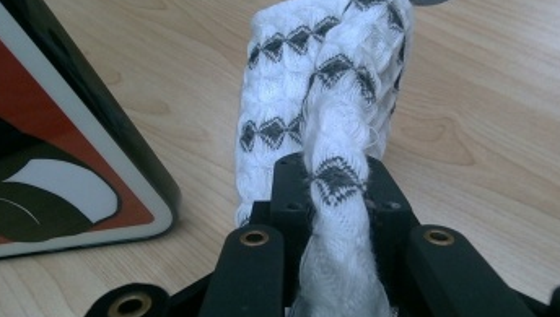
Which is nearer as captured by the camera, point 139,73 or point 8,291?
point 8,291

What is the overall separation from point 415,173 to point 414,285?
0.109 metres

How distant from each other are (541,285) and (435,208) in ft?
0.164

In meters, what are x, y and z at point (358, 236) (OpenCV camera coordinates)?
(0.017, 0.017, 0.074)

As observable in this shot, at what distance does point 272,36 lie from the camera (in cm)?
12.4

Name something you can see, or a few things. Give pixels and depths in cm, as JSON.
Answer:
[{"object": "cloth", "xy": [319, 73], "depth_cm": 8.7}]

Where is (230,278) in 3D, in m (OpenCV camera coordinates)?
(-0.008, 0.021, 0.061)

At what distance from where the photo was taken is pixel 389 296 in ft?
0.256

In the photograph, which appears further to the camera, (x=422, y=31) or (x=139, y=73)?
(x=139, y=73)

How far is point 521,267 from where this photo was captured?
141 millimetres

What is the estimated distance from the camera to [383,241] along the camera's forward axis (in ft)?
0.251

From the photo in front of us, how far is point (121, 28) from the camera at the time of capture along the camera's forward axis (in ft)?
0.868

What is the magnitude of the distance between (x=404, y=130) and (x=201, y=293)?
0.143 metres

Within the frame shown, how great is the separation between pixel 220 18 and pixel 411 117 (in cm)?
14.6

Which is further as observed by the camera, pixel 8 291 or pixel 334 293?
pixel 8 291

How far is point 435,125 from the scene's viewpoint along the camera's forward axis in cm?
17.6

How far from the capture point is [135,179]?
0.492 ft

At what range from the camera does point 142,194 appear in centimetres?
15.7
